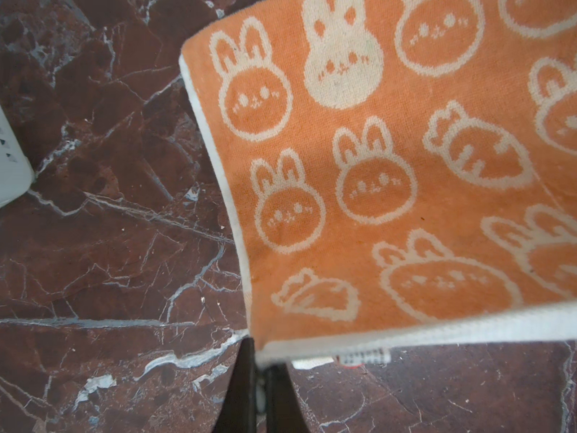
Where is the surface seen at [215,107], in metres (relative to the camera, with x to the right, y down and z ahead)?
(-0.051, -0.069, 0.162)

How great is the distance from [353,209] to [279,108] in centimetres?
8.0

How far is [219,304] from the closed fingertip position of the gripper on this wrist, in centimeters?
10.9

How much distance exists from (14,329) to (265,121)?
28.5cm

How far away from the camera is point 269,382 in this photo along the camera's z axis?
0.072 m

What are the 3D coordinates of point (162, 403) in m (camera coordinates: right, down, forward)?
(-0.111, 0.153, 0.203)

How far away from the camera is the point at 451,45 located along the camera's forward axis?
0.159 metres

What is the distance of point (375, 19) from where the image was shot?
6.15 inches

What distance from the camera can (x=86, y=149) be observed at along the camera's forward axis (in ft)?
0.584

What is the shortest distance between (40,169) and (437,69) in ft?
0.986

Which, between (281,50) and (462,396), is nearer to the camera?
(281,50)

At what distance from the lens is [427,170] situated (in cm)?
16.6

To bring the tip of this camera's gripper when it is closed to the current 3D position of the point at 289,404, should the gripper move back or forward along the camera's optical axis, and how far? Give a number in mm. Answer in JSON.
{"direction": "back", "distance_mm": 30}

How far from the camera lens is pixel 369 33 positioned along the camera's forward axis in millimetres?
158

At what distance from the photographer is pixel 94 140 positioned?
0.177 metres

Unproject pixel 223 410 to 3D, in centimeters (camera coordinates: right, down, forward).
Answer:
(-1.7, 4.7, 6.1)

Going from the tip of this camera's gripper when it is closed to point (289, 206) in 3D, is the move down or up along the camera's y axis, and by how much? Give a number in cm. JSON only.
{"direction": "up", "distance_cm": 5.7}

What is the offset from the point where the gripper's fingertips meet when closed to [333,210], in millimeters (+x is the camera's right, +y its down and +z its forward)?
(40, -54, 75)

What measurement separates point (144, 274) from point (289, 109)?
16.5 cm

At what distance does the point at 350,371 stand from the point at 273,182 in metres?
0.149

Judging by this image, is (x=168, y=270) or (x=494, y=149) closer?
(x=494, y=149)

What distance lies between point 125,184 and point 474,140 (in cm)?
24.5

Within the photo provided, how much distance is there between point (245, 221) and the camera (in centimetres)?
17.2

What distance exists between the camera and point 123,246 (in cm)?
18.7

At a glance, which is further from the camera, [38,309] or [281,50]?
[38,309]
